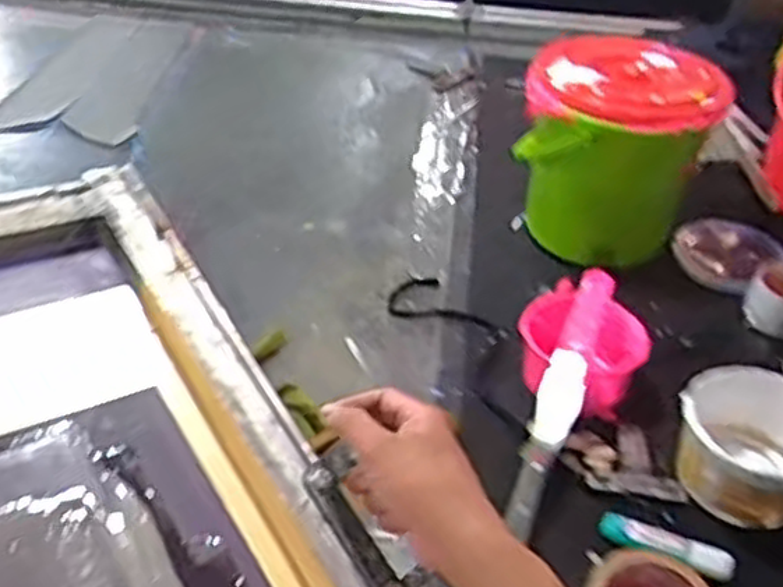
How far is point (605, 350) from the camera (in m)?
0.846
